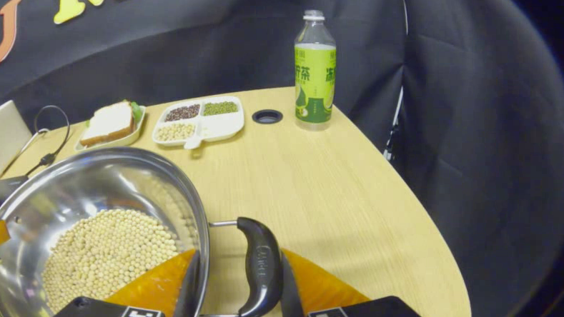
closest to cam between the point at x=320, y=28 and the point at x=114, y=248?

point at x=114, y=248

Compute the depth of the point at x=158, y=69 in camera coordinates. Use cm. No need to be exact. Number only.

52

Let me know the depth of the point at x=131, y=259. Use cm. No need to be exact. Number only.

16

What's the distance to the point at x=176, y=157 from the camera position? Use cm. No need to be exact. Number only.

31

